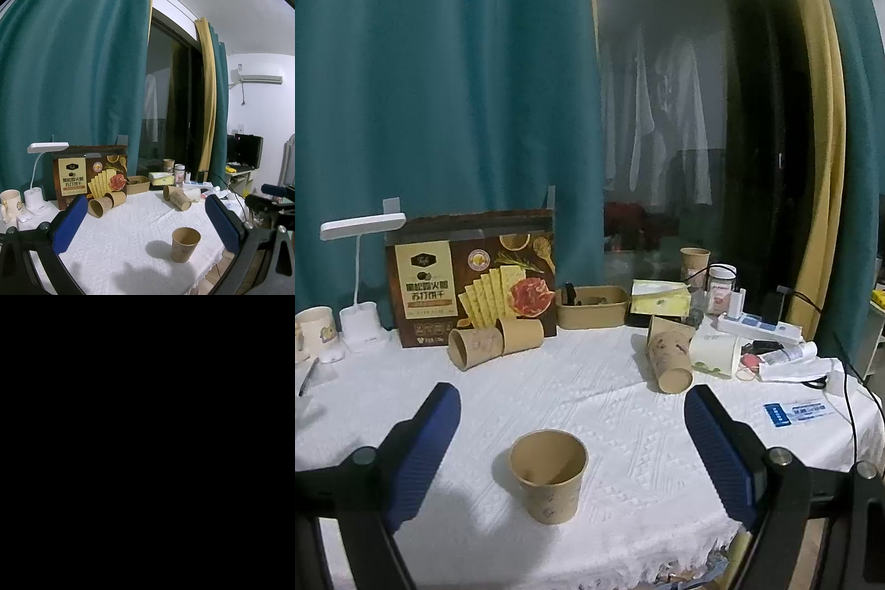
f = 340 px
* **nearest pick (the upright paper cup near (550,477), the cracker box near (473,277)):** the upright paper cup
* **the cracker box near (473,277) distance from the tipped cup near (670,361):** 392 mm
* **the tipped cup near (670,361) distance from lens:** 498 mm
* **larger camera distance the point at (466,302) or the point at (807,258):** the point at (807,258)
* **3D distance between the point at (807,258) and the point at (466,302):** 1000 mm
